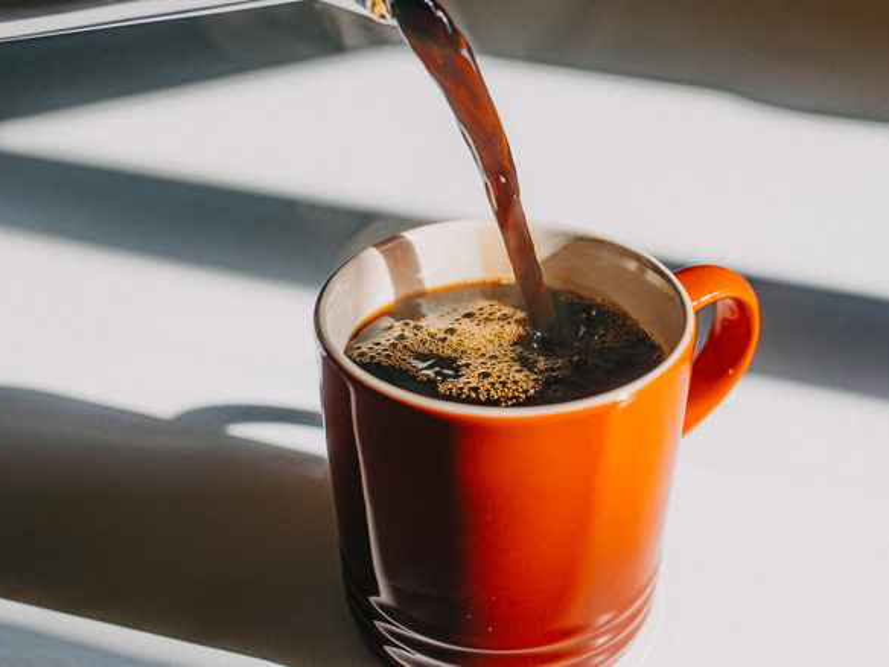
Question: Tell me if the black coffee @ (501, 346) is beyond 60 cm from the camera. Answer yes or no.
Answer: No

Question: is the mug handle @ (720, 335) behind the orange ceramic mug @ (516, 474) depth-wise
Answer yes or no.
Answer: Yes

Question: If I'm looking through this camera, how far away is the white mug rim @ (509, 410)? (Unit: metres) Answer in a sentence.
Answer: Seen from the camera, the white mug rim @ (509, 410) lies at a depth of 0.296 m.

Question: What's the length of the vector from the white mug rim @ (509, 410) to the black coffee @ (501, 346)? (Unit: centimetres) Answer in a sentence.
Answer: A straight line from the white mug rim @ (509, 410) to the black coffee @ (501, 346) would be 6.6 cm long.

